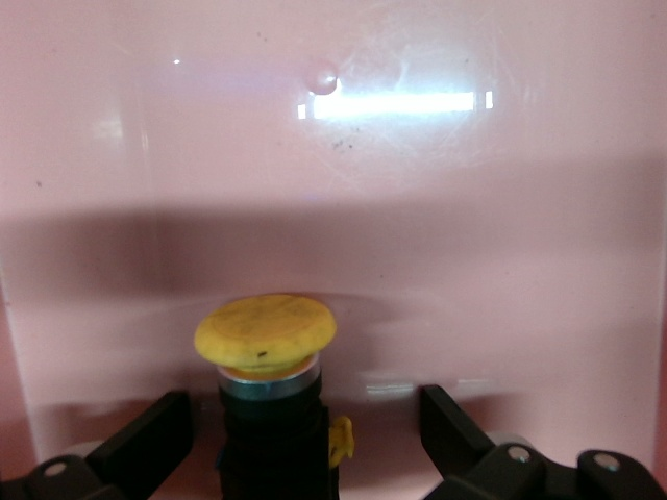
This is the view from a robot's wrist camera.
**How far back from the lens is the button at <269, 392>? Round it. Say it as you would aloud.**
Four inches.

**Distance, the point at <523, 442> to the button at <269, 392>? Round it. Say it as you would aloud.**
Three inches.

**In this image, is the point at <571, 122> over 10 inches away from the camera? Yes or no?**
No.

